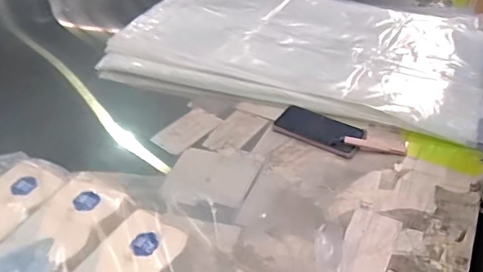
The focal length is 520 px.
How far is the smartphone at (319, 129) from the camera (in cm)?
98.9
